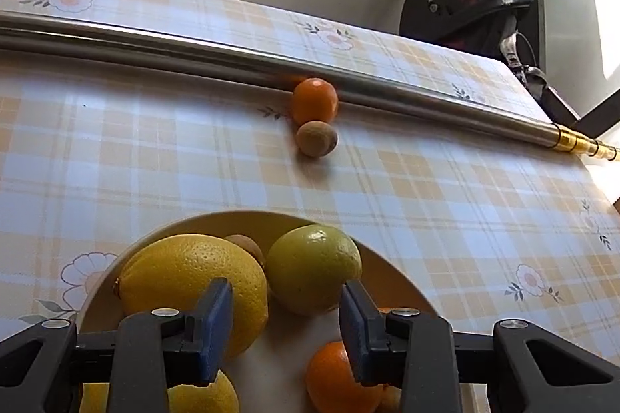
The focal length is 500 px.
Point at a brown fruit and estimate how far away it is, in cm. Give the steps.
Position in the image: (317, 138)
Edge pixels: (295, 139), (337, 139)
Apparent size = 337 − 295 = 42 px
True size ≈ 2.9 cm
Depth = focal length × true size ÷ apparent size = 500 × 2.9 ÷ 42 = 34.5 cm
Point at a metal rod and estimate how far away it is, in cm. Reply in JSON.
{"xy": [487, 120], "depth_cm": 46.6}
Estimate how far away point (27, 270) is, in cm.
21.4
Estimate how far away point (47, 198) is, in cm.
24.7
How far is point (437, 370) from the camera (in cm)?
7.8
